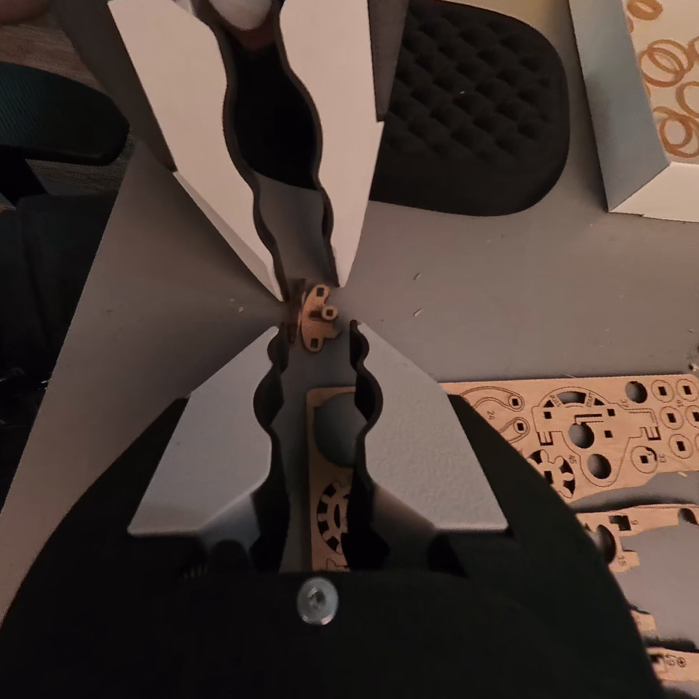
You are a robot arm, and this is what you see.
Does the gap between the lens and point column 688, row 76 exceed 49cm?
No.

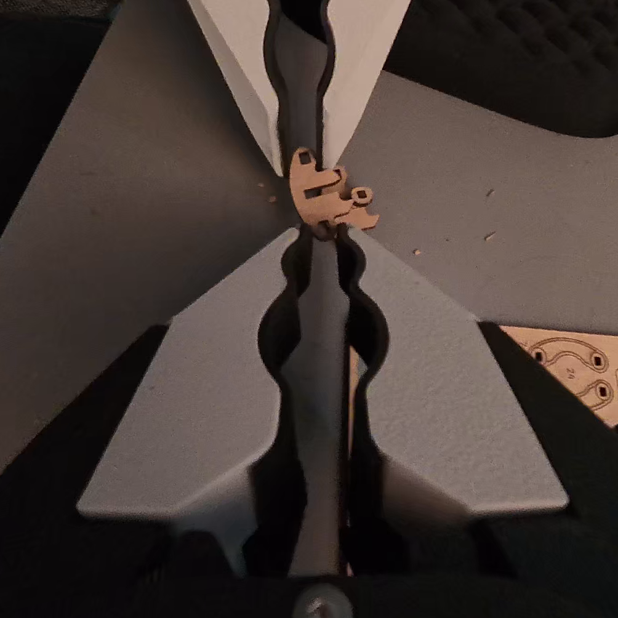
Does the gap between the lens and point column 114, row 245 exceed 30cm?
No.

